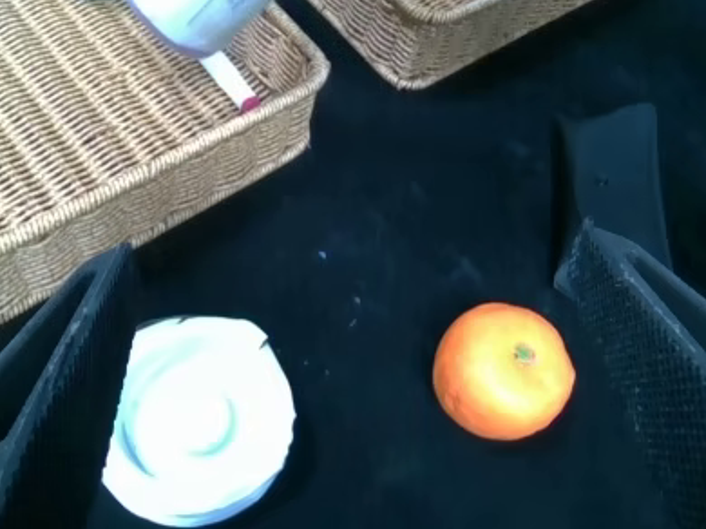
### Measure the width of the orange at pixel (504, 372) from the image.
a. 4 cm
b. 7 cm
b

### Please tell me the depth of the orange at pixel (504, 372) as seen from the camera.
a. 66 cm
b. 30 cm
b

